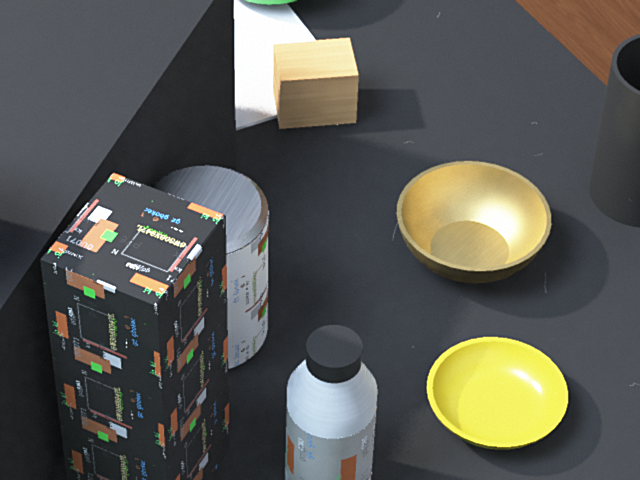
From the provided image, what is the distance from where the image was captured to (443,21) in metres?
1.36

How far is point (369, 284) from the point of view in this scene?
117.5 centimetres

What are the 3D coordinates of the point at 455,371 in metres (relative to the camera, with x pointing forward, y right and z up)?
(1.115, 0.082, -0.079)

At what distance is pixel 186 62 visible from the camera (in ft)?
3.56

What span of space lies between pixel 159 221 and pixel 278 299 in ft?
0.79

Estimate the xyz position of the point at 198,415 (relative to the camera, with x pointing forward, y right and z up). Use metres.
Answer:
(1.009, -0.066, -0.096)

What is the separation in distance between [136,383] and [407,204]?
29.6 cm

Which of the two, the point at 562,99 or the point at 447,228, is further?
the point at 562,99

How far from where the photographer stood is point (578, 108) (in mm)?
1296

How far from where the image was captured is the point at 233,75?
117.8 cm

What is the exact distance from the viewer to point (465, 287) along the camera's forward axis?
1.18m

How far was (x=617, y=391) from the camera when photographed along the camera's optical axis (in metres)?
1.12

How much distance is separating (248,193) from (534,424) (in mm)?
217

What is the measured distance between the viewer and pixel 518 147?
4.157 feet

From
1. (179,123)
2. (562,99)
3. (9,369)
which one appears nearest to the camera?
(9,369)

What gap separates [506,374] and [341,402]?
0.547ft

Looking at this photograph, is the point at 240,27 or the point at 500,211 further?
the point at 240,27

